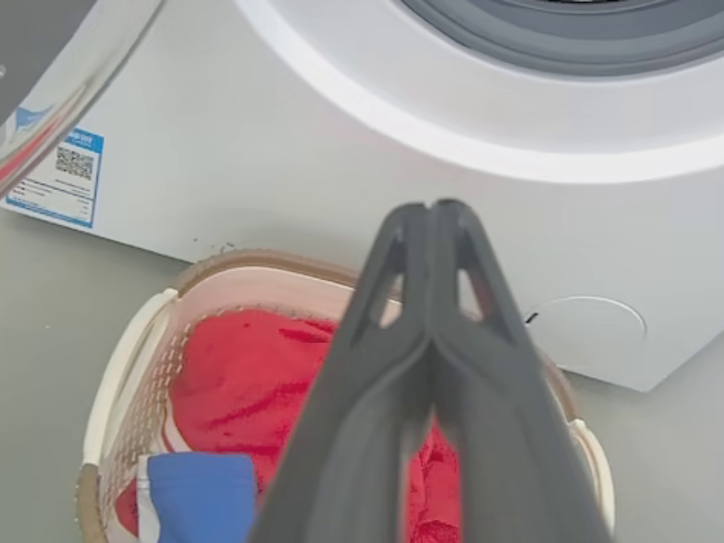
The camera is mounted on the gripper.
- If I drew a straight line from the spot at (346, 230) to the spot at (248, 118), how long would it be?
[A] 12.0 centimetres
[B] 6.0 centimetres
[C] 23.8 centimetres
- A
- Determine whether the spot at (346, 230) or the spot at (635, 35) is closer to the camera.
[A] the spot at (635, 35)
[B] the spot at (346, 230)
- A
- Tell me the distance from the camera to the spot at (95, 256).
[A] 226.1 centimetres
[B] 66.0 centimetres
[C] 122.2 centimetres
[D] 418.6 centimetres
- B
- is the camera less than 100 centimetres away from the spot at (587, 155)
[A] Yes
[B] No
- A
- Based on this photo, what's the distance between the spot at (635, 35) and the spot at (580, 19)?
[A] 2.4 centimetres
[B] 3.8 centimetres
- B
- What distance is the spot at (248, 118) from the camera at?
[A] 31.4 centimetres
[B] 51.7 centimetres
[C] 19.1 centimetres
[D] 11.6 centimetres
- B
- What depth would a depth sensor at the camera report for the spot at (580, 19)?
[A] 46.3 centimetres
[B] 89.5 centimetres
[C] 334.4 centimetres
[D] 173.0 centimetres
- A
